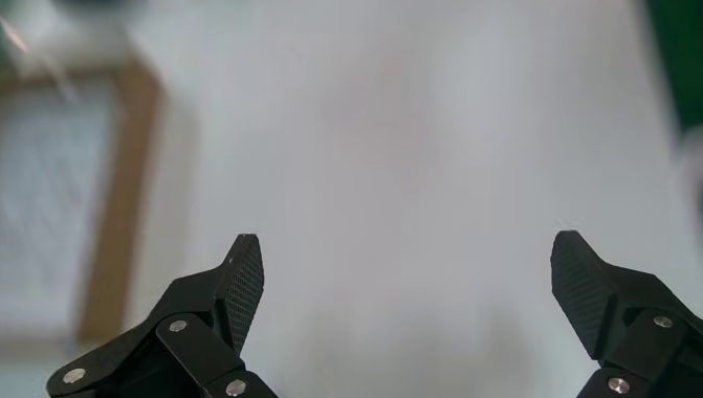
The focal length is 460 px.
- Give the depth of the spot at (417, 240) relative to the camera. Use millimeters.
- 519 mm
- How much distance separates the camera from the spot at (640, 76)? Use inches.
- 21.4 in
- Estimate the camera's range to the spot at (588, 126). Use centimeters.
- 53.0 cm
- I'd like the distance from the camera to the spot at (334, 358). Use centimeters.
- 48.4 cm
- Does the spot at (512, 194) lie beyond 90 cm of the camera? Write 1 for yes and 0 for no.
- 0
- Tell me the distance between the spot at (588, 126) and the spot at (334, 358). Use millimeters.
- 399 mm
